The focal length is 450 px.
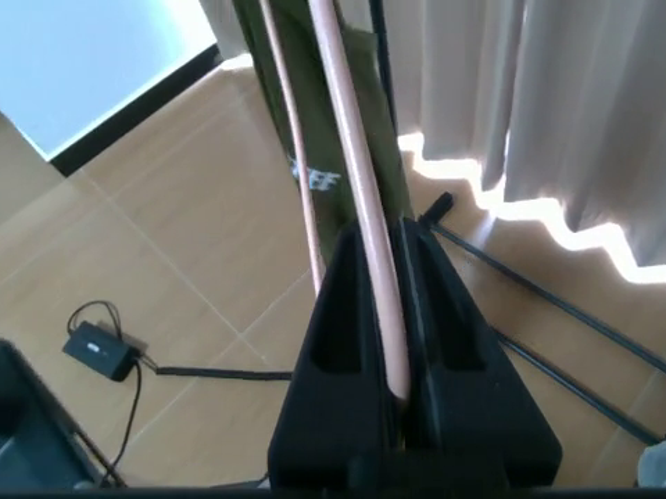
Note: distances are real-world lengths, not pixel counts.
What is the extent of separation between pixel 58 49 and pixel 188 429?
52.16 inches

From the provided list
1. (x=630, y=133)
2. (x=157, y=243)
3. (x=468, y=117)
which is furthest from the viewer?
(x=157, y=243)

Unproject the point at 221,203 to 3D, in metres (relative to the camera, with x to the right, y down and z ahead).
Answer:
(-0.343, -0.144, 1.427)

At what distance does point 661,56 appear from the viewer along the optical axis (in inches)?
24.18

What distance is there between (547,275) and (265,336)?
693 mm

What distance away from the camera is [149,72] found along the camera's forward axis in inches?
69.57

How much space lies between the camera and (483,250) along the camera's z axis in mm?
1079

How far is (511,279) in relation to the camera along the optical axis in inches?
40.34

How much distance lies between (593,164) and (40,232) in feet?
5.56

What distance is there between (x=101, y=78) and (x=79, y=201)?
468mm

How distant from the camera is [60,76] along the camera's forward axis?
63.47 inches

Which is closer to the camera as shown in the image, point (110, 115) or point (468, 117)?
point (468, 117)

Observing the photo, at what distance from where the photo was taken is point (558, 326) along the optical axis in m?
0.95

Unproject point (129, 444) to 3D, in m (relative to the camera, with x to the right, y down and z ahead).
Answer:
(-0.495, 0.477, 1.128)

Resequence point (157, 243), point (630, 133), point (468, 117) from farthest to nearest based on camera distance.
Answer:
point (157, 243) → point (468, 117) → point (630, 133)

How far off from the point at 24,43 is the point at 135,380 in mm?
1140

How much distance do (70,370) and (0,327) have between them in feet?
1.17

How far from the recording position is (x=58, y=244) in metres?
1.55

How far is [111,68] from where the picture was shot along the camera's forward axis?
169.9 cm

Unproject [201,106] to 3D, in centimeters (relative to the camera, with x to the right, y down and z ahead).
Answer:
(-46.7, -51.5, 165.2)

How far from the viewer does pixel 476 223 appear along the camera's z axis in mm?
1118

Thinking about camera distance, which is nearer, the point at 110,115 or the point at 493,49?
the point at 493,49

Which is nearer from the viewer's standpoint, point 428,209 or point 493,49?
point 493,49
